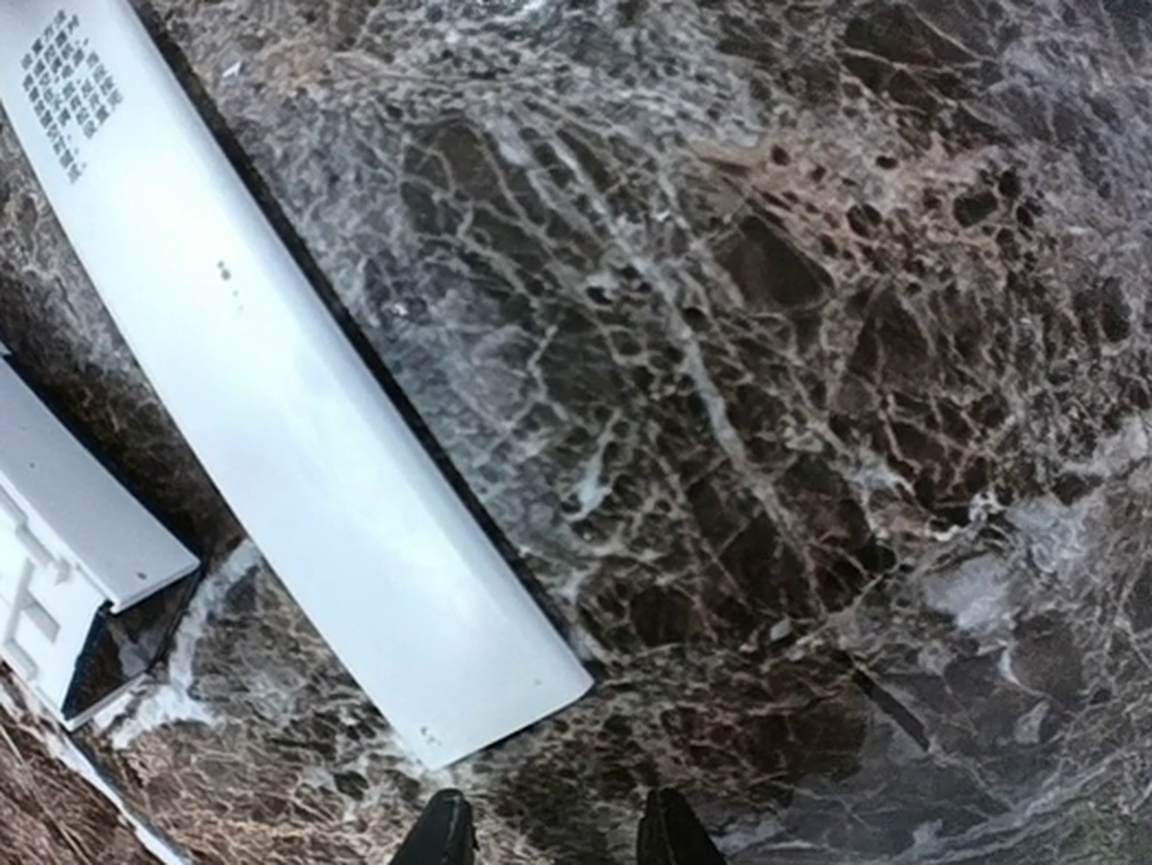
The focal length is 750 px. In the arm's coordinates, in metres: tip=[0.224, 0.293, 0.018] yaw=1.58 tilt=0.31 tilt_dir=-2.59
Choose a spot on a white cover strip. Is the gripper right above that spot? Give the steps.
White cover strip: at (354, 517)
Going straight down, the gripper lands at: (566, 795)
Offset right in the image ≈ -0.027 m
Offset up in the image ≈ 0.042 m
Image right, in the arm's axes = (cos(yaw), sin(yaw)) = (cos(1.58), sin(1.58)) = (-0.009, 1.000)
Image up, in the arm's axes = (-sin(yaw), cos(yaw)) = (-1.000, -0.009)
Move = offset right × image right + offset up × image up = -0.027 × (-0.009, 1.000) + 0.042 × (-1.000, -0.009) = (-0.042, -0.027) m
New position = tip + move = (0.224, 0.293) + (-0.042, -0.027) = (0.182, 0.266) m
Length of the move = √((-0.042)² + (-0.027)²) = 0.050 m
Lined up (within 0.02 m)? 0.050 ≥ 0.02, so no
